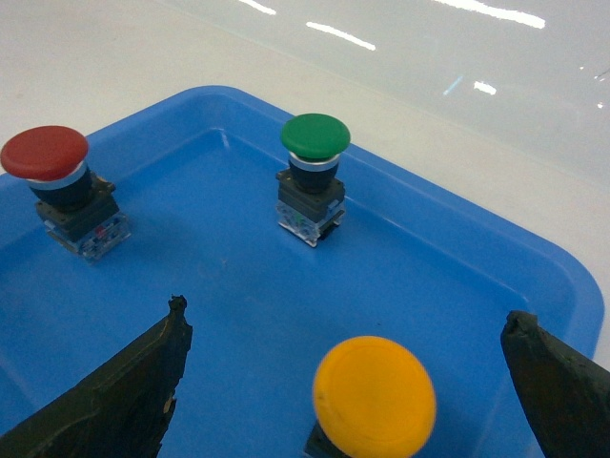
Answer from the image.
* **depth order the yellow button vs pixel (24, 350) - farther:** Pixel (24, 350).
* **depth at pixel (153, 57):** 16.7 in.
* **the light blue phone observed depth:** Not in view.
